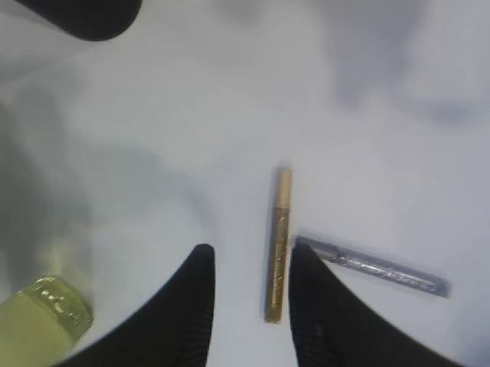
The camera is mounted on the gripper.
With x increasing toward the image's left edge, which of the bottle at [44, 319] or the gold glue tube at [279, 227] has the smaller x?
the gold glue tube
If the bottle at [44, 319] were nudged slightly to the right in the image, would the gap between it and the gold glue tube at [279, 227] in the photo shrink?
yes
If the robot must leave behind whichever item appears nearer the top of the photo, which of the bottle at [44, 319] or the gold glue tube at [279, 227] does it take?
the bottle
